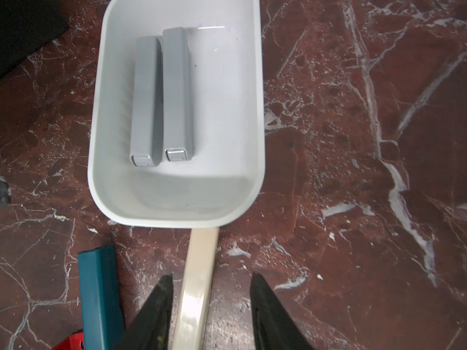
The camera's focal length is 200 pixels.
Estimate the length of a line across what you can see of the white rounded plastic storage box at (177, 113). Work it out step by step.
Physical size ≈ 16.5 cm
Edges: (92, 113), (263, 113)
Size in the image = 263 - 92 = 171 px
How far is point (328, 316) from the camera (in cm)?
19.4
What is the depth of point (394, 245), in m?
0.194
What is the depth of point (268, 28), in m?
0.251
